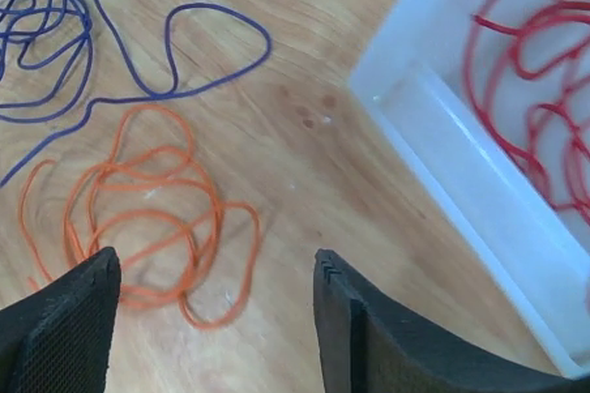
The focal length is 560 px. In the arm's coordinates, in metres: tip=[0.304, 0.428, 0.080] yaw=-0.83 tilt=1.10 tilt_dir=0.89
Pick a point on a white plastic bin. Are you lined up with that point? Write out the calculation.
White plastic bin: at (535, 246)
Where the gripper would land if lowered straight down: (276, 277)
Gap right in the image ≈ 0.081 m
Gap up in the image ≈ 0.004 m
Image right, in the arm's axes = (cos(yaw), sin(yaw)) = (cos(-0.83), sin(-0.83)) = (0.675, -0.738)
Image up, in the arm's axes = (-sin(yaw), cos(yaw)) = (0.738, 0.675)
Move = gap right · image right + gap up · image up = 0.081 · (0.675, -0.738) + 0.004 · (0.738, 0.675) = (0.058, -0.057) m
Target = tip + move = (0.304, 0.428) + (0.058, -0.057) = (0.362, 0.371) m
Length of the move = √(0.058² + (-0.057)²) = 0.081 m
Lined up (within 0.02 m)? 0.081 ≥ 0.02, so no
